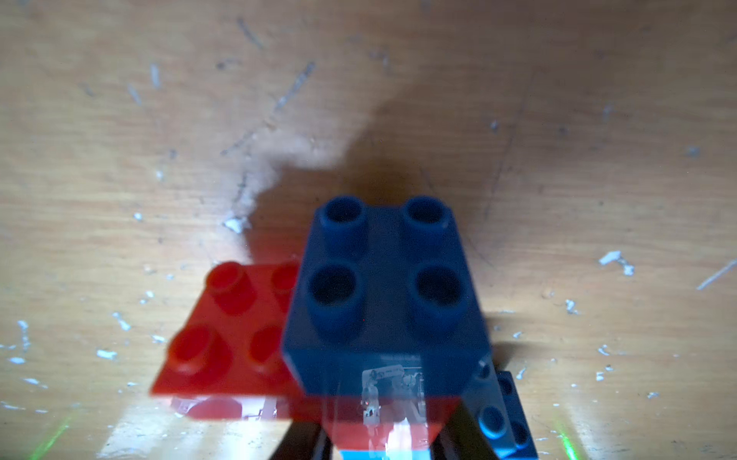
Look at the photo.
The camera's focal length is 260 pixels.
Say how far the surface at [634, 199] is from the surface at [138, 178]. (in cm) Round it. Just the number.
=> 13
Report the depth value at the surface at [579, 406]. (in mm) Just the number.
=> 156
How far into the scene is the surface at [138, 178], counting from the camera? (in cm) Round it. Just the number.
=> 7
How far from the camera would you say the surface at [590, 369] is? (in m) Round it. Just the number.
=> 0.13
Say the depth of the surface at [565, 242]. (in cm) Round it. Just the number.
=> 8
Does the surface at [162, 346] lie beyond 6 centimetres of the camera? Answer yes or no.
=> Yes.
